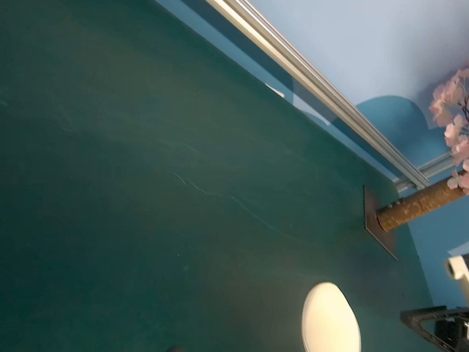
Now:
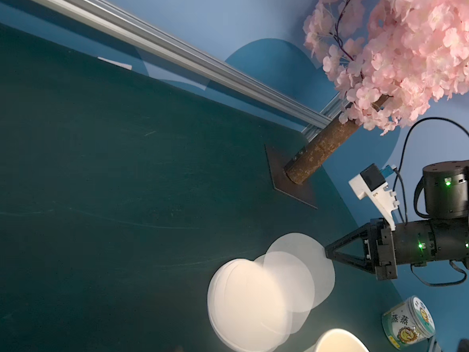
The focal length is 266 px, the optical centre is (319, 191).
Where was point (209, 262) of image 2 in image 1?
[308, 276]
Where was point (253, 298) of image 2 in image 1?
[336, 327]
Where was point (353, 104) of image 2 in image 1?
[468, 173]
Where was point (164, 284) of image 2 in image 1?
[277, 283]
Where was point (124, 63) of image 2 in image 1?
[280, 92]
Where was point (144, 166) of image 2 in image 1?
[281, 177]
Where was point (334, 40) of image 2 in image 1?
[461, 111]
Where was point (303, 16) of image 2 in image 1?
[435, 83]
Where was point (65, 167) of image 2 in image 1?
[237, 163]
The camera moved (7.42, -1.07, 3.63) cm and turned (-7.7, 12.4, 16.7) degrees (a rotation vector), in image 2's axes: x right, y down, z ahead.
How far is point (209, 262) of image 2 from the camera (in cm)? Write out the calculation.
Match in image 1: (308, 276)
Lens distortion: small, but non-square pixels can throw off triangulation
Estimated depth ≈ 34.8 cm
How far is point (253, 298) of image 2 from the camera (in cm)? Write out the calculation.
Match in image 1: (336, 327)
Lens distortion: small, but non-square pixels can throw off triangulation
Estimated depth ≈ 36.6 cm
